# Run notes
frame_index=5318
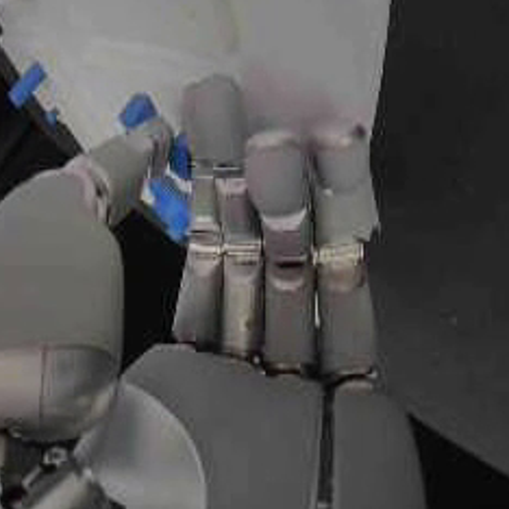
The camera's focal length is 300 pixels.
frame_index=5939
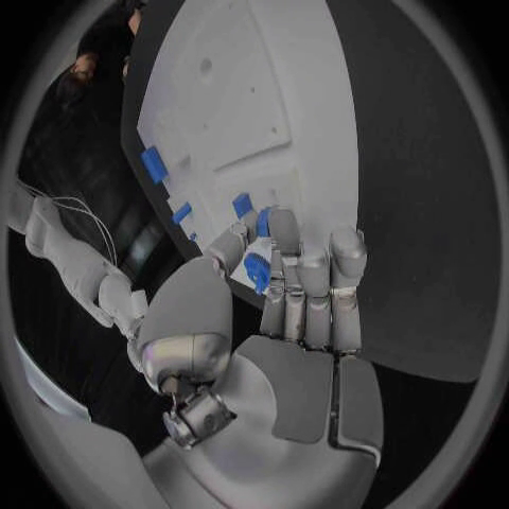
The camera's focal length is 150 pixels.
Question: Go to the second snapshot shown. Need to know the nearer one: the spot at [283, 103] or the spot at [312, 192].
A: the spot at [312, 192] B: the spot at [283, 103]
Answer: B

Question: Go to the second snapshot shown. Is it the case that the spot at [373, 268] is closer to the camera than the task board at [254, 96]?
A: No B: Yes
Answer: A

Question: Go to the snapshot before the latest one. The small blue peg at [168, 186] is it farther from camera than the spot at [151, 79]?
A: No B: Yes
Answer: B

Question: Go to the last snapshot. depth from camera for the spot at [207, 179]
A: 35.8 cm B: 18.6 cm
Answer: B

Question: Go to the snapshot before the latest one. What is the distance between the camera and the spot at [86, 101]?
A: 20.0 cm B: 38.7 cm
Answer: A

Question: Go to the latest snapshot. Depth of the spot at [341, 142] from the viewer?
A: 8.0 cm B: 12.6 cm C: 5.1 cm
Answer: A

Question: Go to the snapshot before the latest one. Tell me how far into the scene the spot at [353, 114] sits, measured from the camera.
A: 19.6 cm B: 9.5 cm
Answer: B

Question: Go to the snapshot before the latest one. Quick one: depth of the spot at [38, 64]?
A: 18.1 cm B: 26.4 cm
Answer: A

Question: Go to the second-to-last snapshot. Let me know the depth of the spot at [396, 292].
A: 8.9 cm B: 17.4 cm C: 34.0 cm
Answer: B

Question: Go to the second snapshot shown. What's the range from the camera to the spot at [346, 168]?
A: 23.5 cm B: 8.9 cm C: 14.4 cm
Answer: B

